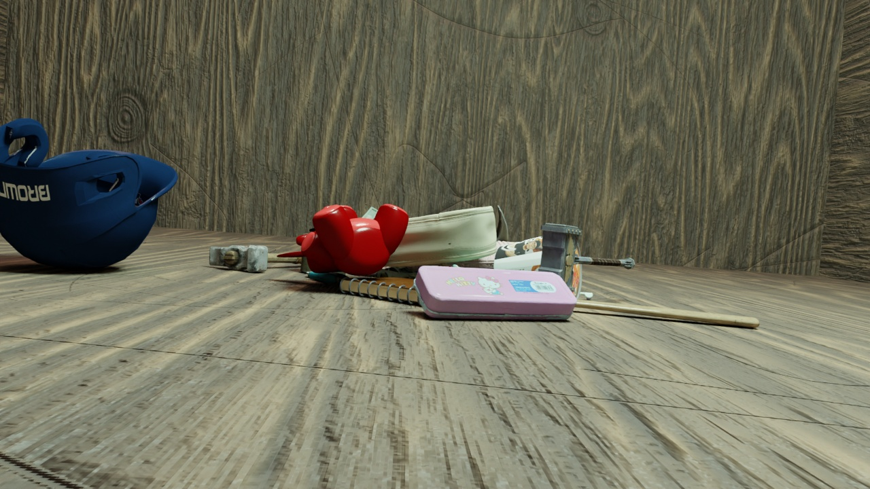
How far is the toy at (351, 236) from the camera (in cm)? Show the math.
Opposite edges: (279, 255), (408, 218)
True size parallel to the image plane ≈ 21.4 cm
Size in pixels = √((408 − 279)² + (255 − 218)²) = 134 px
Focal length ≈ 620 px
Distance from the camera = focal length × true size / size in pixels = 620 × 21.4 / 134 = 99.0 cm
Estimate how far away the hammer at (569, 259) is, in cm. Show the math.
Opposite edges: (546, 223), (626, 268)
True size parallel to the image plane ≈ 15.0 cm
Size in pixels = √((626 − 546)² + (268 − 223)²) = 92 px
Distance from the camera = focal length × true size / size in pixels = 620 × 15.0 / 92 = 101.1 cm
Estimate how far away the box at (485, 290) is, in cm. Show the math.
Opposite edges: (416, 291), (574, 295)
True size parallel to the image plane ≈ 20.3 cm
Size in pixels = √((574 − 416)² + (295 − 291)²) = 158 px
Distance from the camera = focal length × true size / size in pixels = 620 × 20.3 / 158 = 79.7 cm
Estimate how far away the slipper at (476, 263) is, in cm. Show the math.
Opposite edges: (431, 264), (515, 243)
True size parallel to the image plane ≈ 16.5 cm
Size in pixels = √((515 − 431)² + (264 − 243)²) = 87 px
Distance from the camera = focal length × true size / size in pixels = 620 × 16.5 / 87 = 117.6 cm
